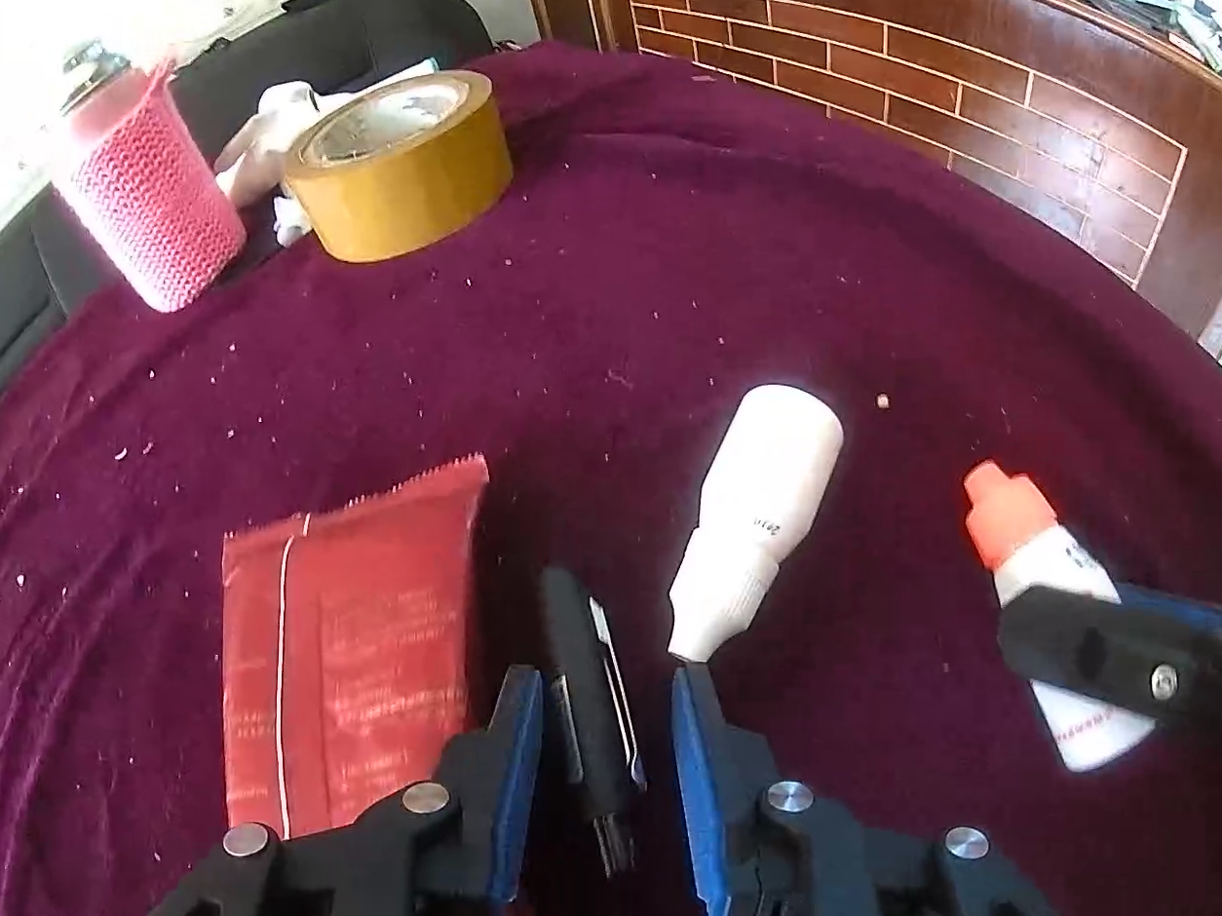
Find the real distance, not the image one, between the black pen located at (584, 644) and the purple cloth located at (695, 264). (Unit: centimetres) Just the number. 14.1
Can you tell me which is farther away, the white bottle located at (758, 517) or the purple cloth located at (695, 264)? purple cloth
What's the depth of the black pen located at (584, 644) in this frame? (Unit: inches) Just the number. 4.9
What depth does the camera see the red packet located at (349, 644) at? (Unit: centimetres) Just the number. 12.1
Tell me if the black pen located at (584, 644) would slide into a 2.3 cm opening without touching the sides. yes
